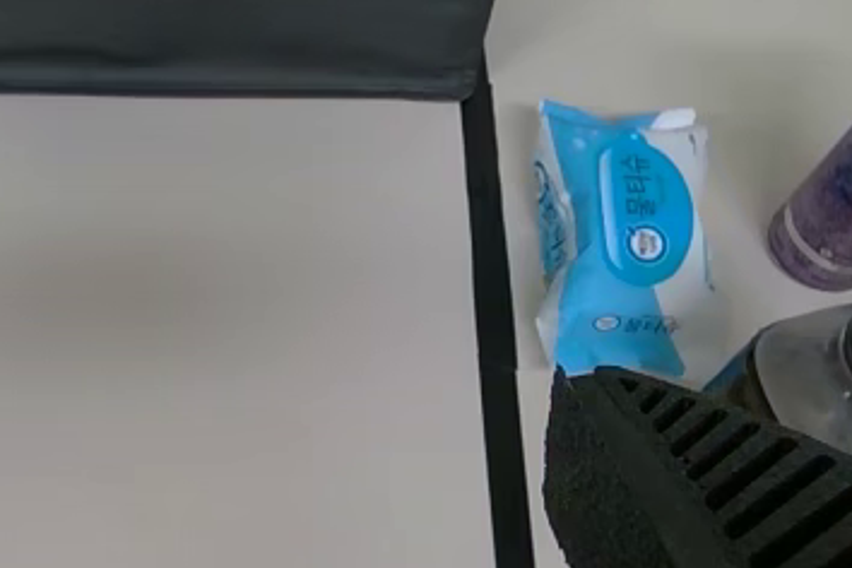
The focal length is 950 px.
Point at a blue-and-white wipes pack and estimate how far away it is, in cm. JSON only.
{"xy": [622, 239], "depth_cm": 43.6}
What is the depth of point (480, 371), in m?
0.473
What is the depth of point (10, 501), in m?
0.442
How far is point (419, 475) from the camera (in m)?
0.450
